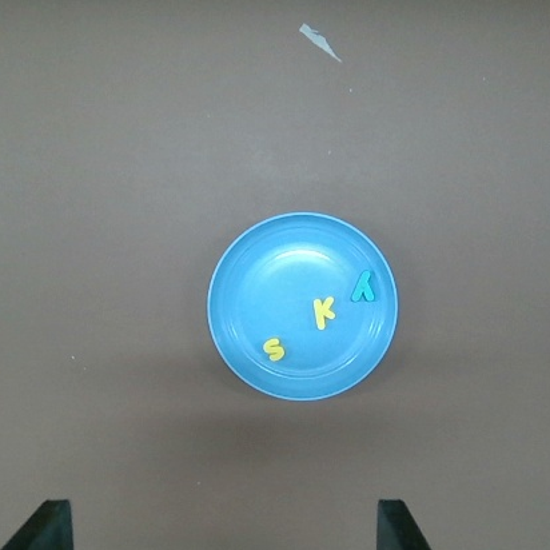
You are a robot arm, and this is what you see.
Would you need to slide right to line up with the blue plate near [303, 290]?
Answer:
yep
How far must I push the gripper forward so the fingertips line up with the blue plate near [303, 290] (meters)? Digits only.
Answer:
0.40
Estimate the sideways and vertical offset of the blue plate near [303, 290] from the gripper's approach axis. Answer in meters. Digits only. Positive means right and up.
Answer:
[0.06, 0.05]
